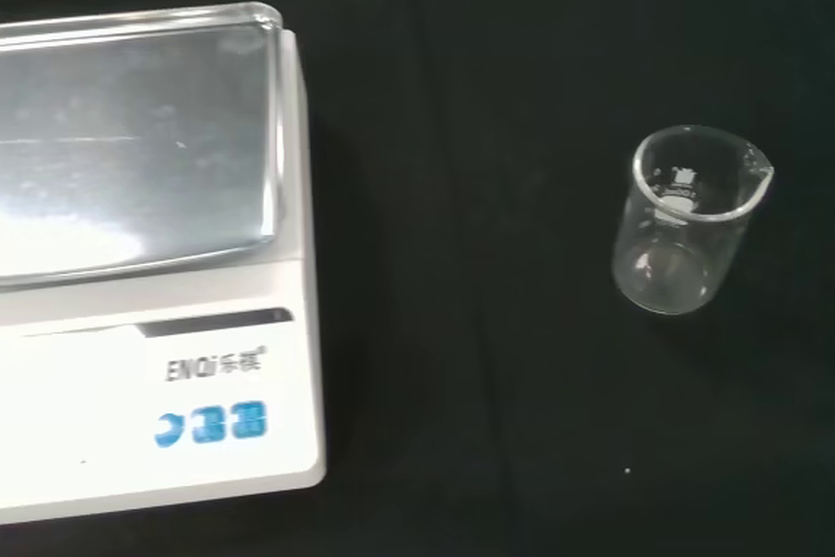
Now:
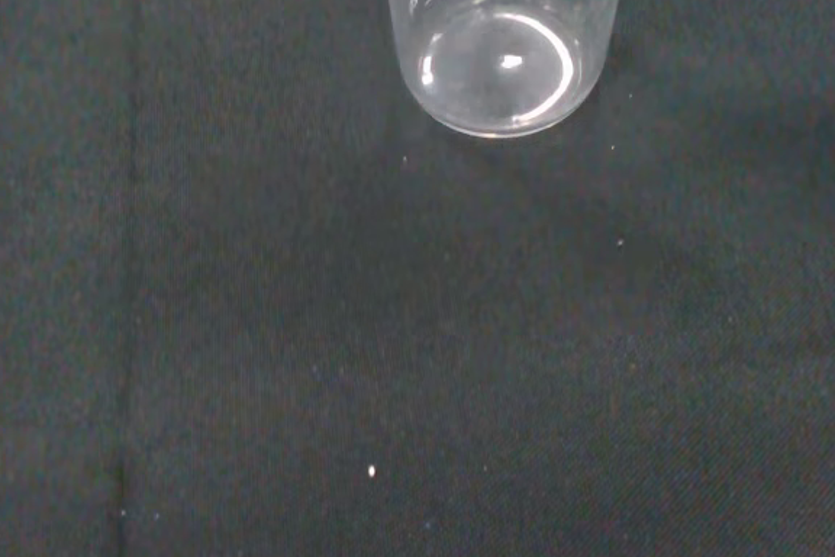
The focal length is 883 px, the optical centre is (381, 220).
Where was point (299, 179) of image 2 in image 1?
[566, 327]
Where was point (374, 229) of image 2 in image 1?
[610, 355]
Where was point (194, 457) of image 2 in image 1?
[539, 459]
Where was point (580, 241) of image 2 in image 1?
[714, 366]
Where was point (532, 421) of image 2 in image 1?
[700, 450]
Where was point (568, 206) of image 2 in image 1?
[707, 349]
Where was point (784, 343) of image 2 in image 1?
[816, 419]
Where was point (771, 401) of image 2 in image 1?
[811, 445]
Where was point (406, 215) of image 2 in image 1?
[625, 349]
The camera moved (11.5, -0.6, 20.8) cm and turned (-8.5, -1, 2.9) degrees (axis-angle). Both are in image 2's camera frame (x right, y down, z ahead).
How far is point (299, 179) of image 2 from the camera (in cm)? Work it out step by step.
Same point in image 1: (566, 327)
Lens distortion: small
Corrected for the turn = (566, 327) rotated by (8.5, 1, -2.9) degrees = (583, 186)
Parallax in x = 583 - 299 = 284 px
Pixels from centre = 583 - 381 = 202 px
Depth = (focal length · move right - pixels from centre · move ahead) / parallax = (883 · 11.5 - 202 · 20.8) / 284 = (10154.5 - 4201.6) / 284 = 5952.9 / 284 = 21.0 cm
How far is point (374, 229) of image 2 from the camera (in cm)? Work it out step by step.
Same point in image 1: (610, 355)
Lens distortion: small
Corrected for the turn = (610, 355) rotated by (8.5, 1, -2.9) degrees = (627, 211)
Parallax in x = 627 - 374 = 253 px
Pixels from centre = 627 - 381 = 246 px
Depth = (focal length · move right - pixels from centre · move ahead) / parallax = (883 · 11.5 - 246 · 20.8) / 253 = (10154.5 - 5116.8) / 253 = 5037.7 / 253 = 19.9 cm
